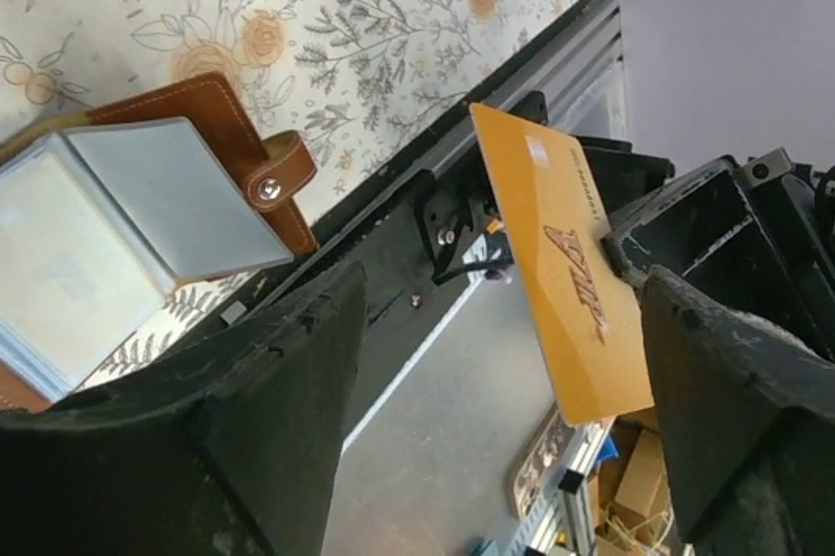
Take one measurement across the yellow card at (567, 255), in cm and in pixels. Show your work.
Physical span ≈ 8.4 cm
Edge pixels: (526, 120), (616, 414)
Span in pixels = √((616 - 526)² + (414 - 120)²) = 307 px
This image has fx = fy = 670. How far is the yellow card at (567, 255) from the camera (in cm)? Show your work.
Distance = focal length · physical span / span in pixels = 670 · 8.4 / 307 = 18.3 cm
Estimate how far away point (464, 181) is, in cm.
53.6
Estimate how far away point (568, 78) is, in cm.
68.6
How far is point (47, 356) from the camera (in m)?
0.28
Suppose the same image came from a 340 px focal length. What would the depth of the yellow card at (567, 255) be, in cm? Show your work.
Distance = focal length · physical span / span in pixels = 340 · 8.4 / 307 = 9.3 cm
